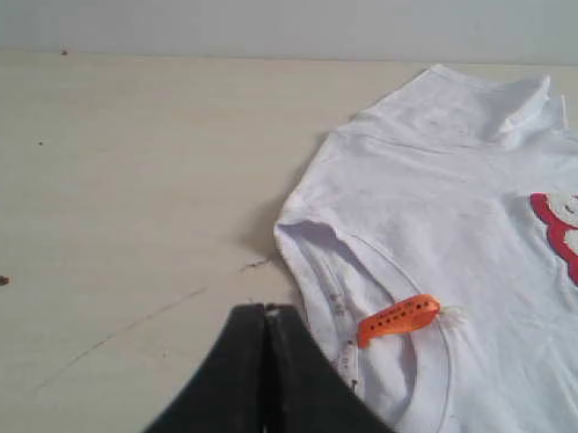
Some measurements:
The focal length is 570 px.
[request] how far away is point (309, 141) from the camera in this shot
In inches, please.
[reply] 20.4 inches.
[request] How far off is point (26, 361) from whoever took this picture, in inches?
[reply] 12.4 inches.
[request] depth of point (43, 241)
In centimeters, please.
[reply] 39.3 centimeters.
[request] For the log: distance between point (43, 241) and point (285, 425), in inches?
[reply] 14.2 inches.
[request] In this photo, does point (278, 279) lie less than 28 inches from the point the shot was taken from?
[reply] Yes.
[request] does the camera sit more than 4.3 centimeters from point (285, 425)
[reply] Yes.
